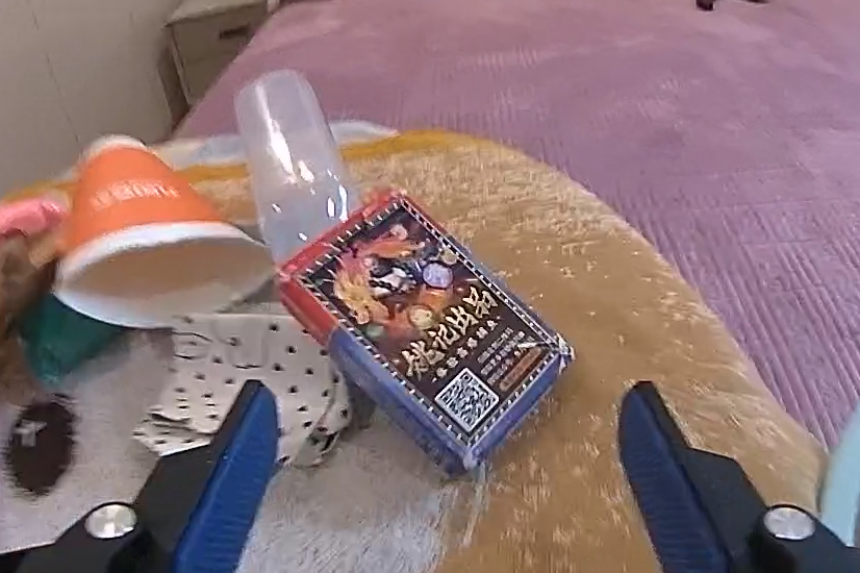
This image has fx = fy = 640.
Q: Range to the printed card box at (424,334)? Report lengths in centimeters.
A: 21.3 cm
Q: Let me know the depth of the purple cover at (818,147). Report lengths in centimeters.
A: 71.0 cm
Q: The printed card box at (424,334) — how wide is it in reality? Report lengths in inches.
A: 2.4 in
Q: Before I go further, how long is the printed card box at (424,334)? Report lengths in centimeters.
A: 9.4 cm
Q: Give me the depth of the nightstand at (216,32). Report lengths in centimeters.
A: 196.2 cm
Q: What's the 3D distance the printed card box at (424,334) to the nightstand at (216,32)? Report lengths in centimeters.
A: 204.9 cm
